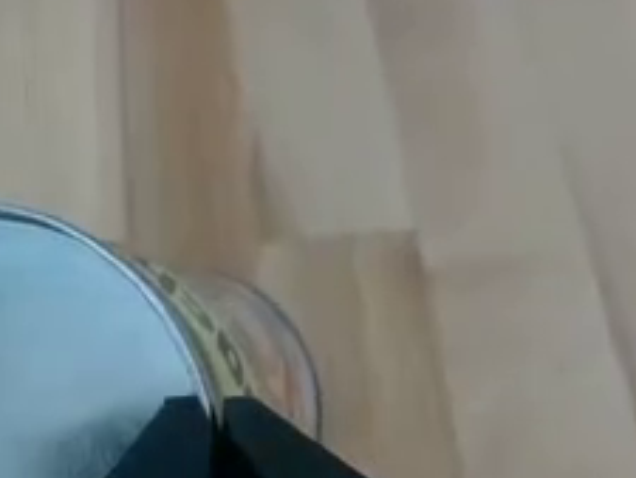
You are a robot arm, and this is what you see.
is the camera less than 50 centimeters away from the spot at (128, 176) yes
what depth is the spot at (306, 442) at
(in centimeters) 9.3 centimeters
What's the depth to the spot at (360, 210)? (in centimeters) 26.1 centimeters
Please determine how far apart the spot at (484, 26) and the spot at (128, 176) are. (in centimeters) 11.7 centimeters
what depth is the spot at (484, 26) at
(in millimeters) 294 millimeters
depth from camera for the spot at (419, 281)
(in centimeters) 25.2 centimeters
